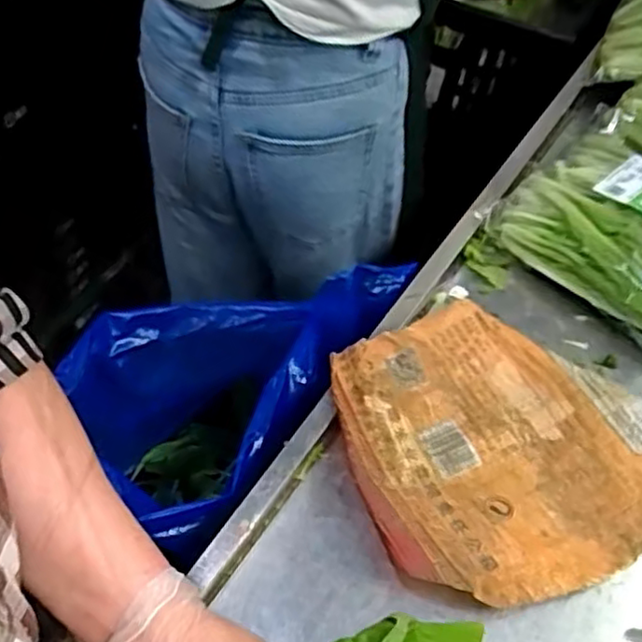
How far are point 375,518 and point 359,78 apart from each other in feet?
1.577

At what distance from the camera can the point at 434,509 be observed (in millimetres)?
540

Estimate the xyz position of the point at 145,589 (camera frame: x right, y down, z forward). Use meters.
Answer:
(-0.092, 0.140, 0.321)

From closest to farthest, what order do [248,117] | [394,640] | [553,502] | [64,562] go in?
[394,640] < [64,562] < [553,502] < [248,117]

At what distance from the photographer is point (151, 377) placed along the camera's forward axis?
2.299ft

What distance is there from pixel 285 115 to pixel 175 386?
31.5 centimetres

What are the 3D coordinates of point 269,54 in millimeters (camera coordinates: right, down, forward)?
(-60, -261, 784)

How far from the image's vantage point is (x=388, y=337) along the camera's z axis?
2.066 ft

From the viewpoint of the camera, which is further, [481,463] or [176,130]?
[176,130]

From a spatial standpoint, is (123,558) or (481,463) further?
(481,463)

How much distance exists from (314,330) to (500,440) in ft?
0.737

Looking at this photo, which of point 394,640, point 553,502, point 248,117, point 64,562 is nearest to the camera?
point 394,640

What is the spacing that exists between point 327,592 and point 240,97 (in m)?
0.544

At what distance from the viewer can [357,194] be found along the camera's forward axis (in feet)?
2.885

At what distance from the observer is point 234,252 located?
0.995 meters

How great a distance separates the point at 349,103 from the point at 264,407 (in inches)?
13.82

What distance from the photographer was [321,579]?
509 mm

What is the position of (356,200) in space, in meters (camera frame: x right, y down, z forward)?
(0.038, -0.133, 0.886)

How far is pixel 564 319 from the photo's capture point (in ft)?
2.249

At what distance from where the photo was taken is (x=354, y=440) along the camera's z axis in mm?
559

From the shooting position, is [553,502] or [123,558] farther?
[553,502]

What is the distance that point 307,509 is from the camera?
54.5 cm

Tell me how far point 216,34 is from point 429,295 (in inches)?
14.09
